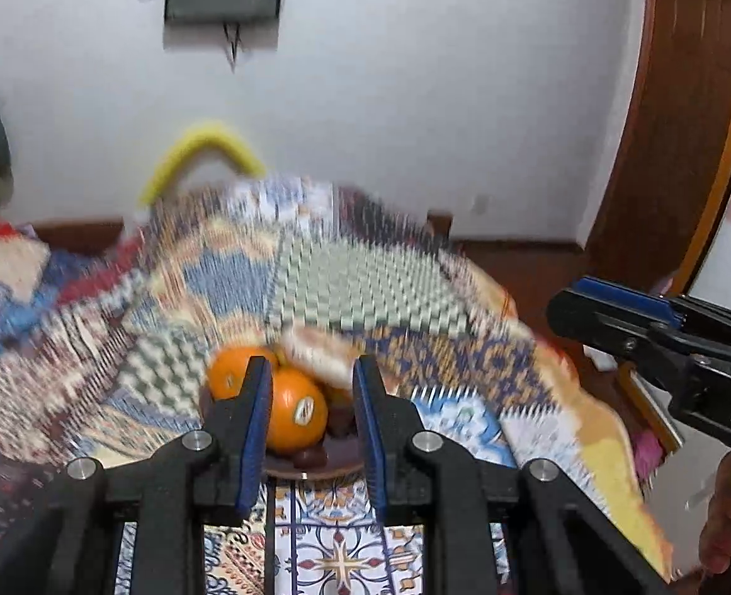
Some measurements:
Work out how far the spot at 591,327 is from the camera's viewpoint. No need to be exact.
Approximately 130 millimetres
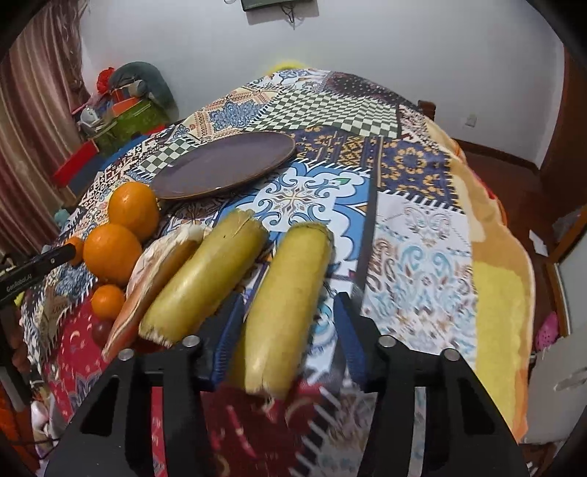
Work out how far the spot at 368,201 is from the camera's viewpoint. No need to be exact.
Approximately 188 millimetres
